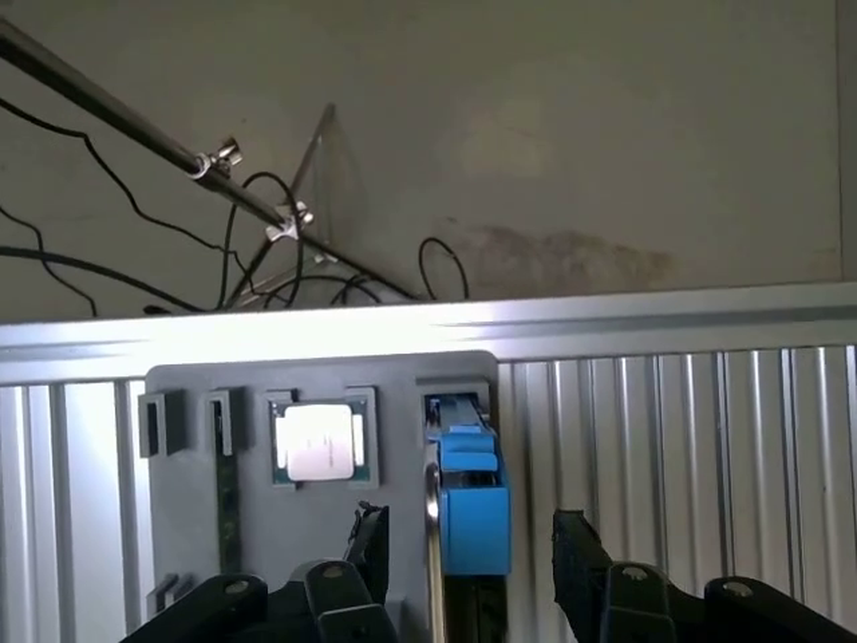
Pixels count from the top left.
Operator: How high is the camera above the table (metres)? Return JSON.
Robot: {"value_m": 0.316}
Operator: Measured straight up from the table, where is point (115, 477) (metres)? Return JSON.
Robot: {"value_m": 0.000}
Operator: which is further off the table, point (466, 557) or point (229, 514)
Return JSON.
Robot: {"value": "point (466, 557)"}
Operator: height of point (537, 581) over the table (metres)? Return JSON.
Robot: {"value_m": 0.000}
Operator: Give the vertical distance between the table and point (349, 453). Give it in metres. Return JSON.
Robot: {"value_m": 0.020}
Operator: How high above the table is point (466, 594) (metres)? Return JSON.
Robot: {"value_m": 0.155}
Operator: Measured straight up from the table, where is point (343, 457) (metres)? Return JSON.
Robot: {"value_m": 0.020}
